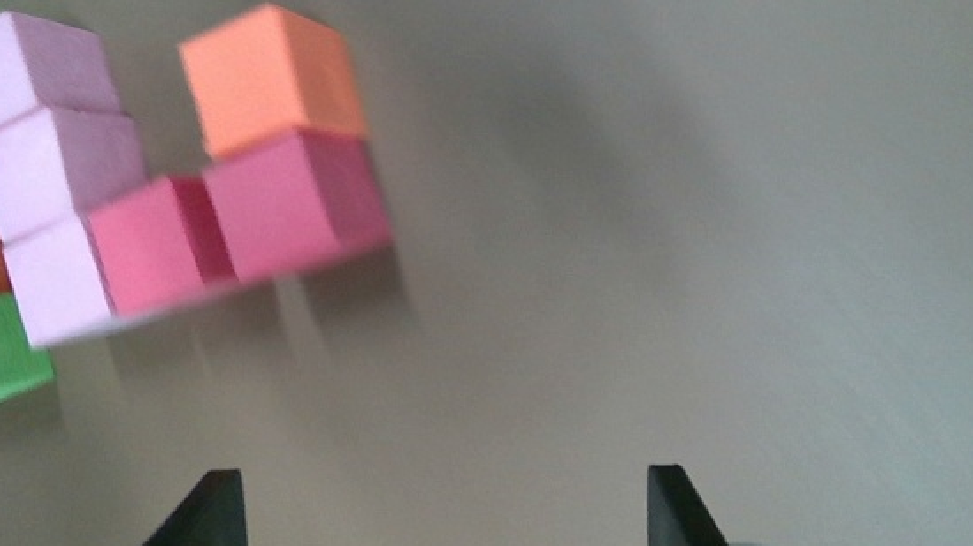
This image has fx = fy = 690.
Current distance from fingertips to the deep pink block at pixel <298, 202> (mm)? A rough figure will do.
~190 millimeters
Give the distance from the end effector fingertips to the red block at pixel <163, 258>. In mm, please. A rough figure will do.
~247 millimeters
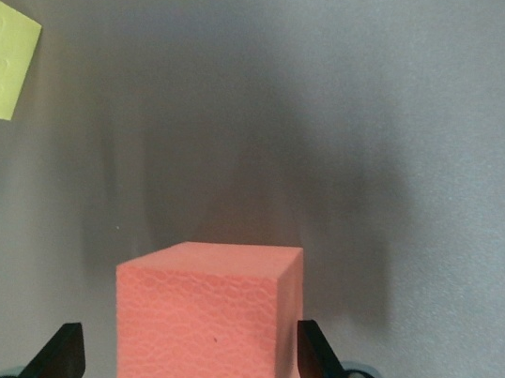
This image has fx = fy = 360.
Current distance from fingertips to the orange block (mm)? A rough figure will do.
~51 millimeters
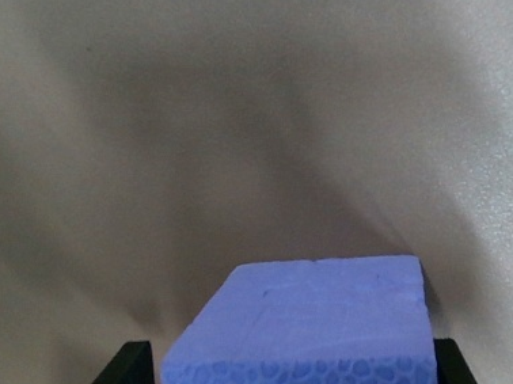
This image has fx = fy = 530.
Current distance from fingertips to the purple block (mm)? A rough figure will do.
~61 millimeters
